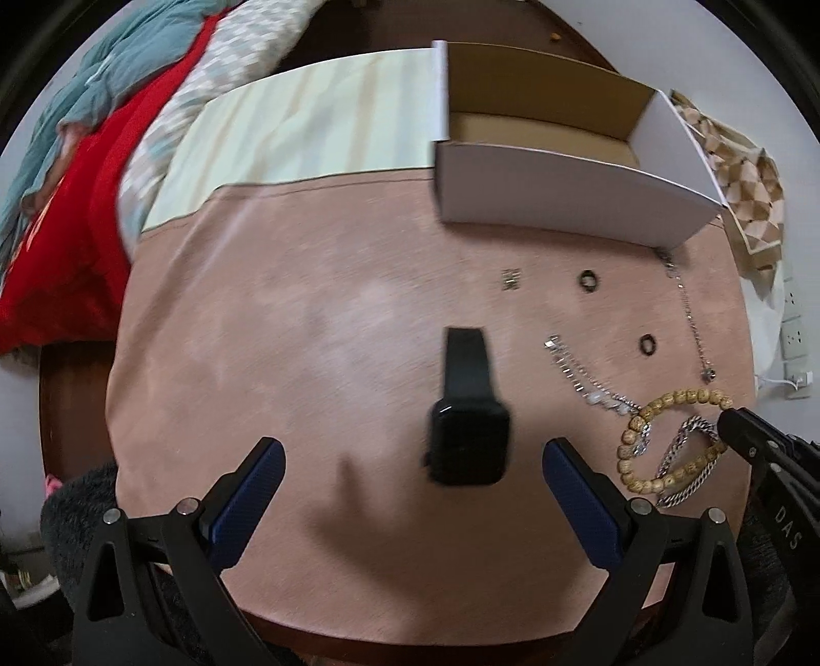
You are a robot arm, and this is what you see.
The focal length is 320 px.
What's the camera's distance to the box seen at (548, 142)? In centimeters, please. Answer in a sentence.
The box seen at (548, 142) appears at a camera distance of 19.2 cm.
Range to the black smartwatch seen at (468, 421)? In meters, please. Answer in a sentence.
Relative to the camera, the black smartwatch seen at (468, 421) sits at a depth of 0.117 m.
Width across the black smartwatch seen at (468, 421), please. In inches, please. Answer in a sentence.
From the image, the width of the black smartwatch seen at (468, 421) is estimated at 1.1 in.
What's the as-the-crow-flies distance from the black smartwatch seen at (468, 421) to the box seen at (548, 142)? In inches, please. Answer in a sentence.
The actual distance between the black smartwatch seen at (468, 421) and the box seen at (548, 142) is close to 8.7 in.
